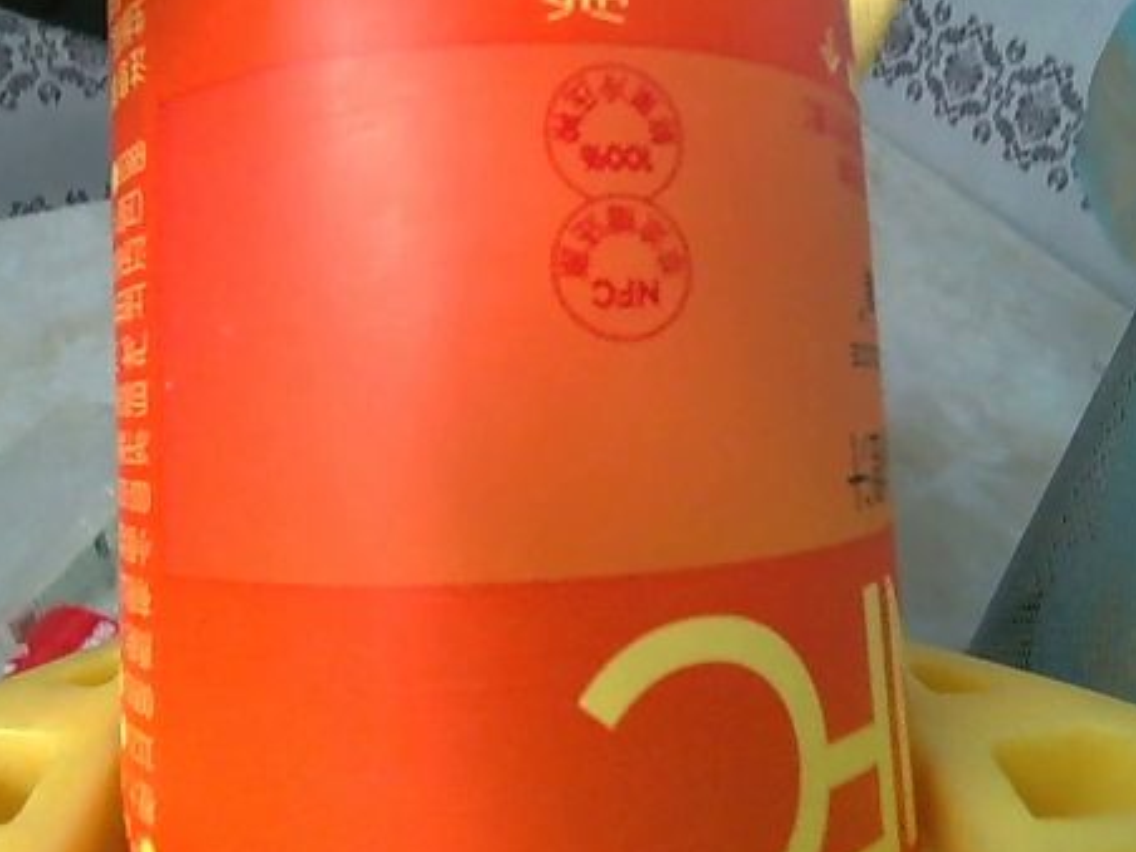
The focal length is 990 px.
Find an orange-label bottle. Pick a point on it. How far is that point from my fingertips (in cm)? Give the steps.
Where the fingertips would meet: pixel (515, 685), depth ≈ 9.3 cm
Orange-label bottle: pixel (511, 609), depth ≈ 5.1 cm
Ahead = object depth - fingertip depth = 5.1 - 9.3 = -4.2 cm
Right of the fingertips ≈ 0.0 cm
Down from the fingertips ≈ -2.0 cm
Distance = √(ahead² + right² + down²) = √((-4.2)² + 0.0² + (-2.0)²) = 4.7 cm
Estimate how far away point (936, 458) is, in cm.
47.0
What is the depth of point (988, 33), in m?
0.614
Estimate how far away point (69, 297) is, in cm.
52.4
